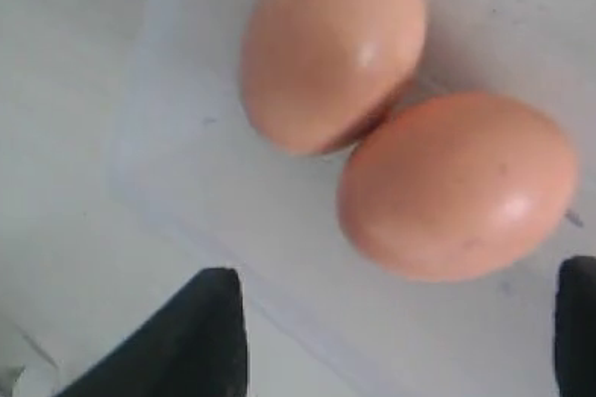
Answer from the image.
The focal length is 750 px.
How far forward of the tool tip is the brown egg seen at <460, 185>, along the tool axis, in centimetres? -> 5
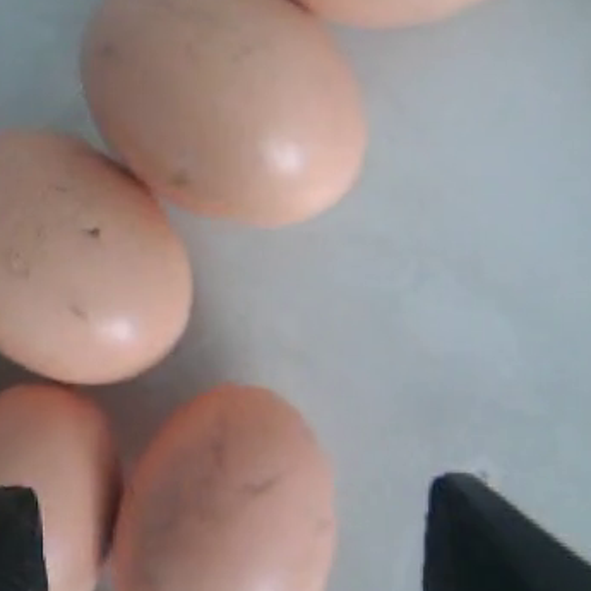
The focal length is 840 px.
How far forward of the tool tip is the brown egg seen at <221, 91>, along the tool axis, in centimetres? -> 5
